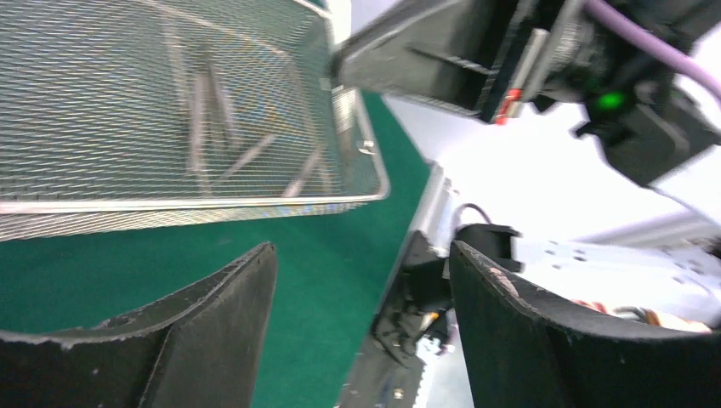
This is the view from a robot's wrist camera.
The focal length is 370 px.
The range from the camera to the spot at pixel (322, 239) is 41 cm.
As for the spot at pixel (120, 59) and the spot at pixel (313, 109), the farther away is the spot at pixel (313, 109).
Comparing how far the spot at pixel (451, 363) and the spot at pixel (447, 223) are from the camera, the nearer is the spot at pixel (451, 363).
